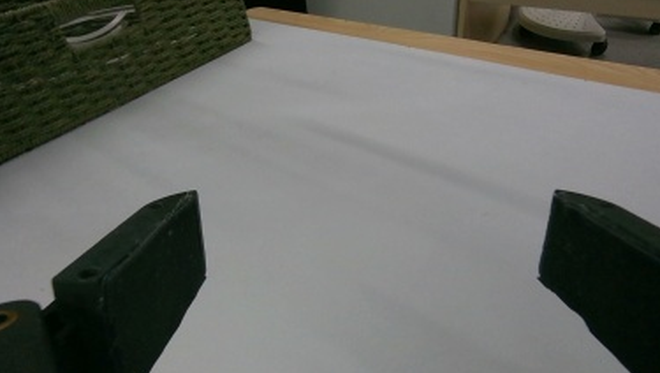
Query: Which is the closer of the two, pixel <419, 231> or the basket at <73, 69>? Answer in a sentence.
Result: Of pixel <419, 231> and the basket at <73, 69>, the camera is closer to pixel <419, 231>.
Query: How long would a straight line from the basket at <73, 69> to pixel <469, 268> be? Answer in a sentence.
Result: The Euclidean distance from the basket at <73, 69> to pixel <469, 268> measures 434 millimeters.
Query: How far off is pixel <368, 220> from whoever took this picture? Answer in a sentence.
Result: The range from the camera to pixel <368, 220> is 276 millimeters.
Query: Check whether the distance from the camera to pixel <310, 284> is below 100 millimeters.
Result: Nope.
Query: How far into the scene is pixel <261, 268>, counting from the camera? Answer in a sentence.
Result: From where the picture was taken, pixel <261, 268> is about 257 millimeters away.
